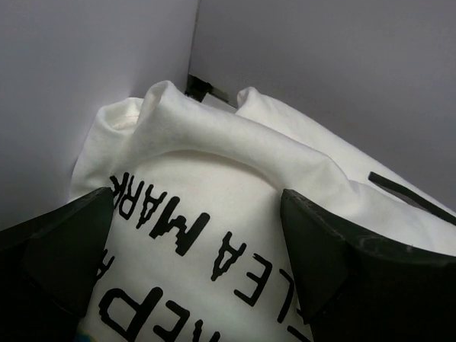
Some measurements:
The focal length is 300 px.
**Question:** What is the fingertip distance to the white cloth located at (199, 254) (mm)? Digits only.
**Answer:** 34

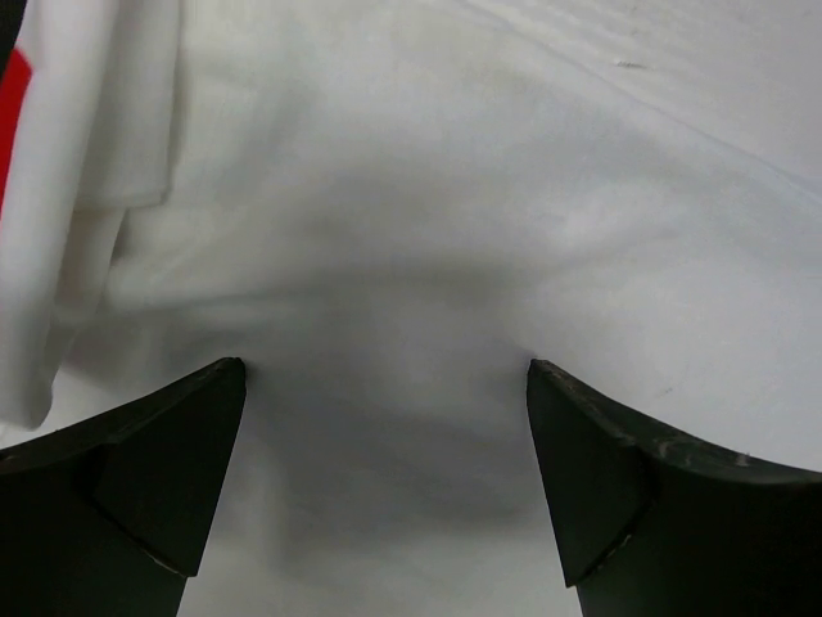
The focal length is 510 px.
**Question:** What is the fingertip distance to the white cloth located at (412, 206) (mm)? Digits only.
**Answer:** 48

